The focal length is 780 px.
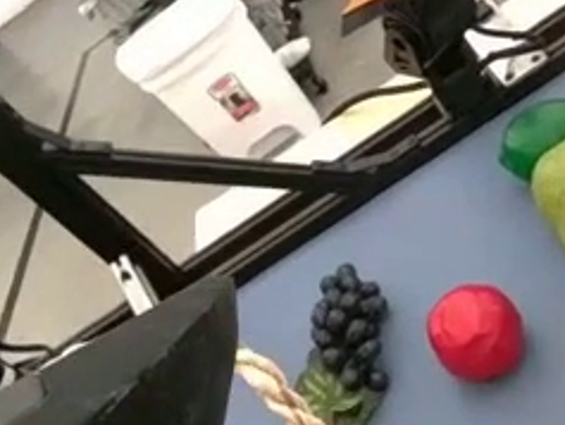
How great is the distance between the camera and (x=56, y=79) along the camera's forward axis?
184.45 inches

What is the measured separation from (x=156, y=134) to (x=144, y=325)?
340.3 centimetres

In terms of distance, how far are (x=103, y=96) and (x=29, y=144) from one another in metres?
3.609

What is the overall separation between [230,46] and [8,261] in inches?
61.73

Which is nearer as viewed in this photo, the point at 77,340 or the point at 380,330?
the point at 380,330

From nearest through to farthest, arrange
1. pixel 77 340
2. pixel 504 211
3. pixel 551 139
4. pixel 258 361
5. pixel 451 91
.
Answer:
pixel 258 361
pixel 551 139
pixel 504 211
pixel 451 91
pixel 77 340

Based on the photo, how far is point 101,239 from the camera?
762mm

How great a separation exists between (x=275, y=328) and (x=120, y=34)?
225.7 centimetres

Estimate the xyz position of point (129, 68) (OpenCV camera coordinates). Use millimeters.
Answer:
(-473, -459, 2510)

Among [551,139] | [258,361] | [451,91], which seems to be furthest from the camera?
[451,91]

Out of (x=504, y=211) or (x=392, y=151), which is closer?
(x=504, y=211)

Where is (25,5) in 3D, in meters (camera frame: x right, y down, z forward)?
(-1.885, -1.539, 5.953)

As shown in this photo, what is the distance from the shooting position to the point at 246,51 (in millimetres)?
2464

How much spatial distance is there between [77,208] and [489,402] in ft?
1.367

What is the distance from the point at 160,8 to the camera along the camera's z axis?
8.870ft

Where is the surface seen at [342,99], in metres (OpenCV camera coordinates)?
(0.221, -0.409, 2.765)

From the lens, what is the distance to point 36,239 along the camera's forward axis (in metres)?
3.482

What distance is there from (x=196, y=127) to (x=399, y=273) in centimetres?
198.9

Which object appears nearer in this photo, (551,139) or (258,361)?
(258,361)

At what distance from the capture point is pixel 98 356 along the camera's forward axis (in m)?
0.082

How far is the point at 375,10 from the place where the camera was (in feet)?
10.116

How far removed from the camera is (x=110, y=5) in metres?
2.718

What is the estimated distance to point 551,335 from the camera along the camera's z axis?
1.722ft
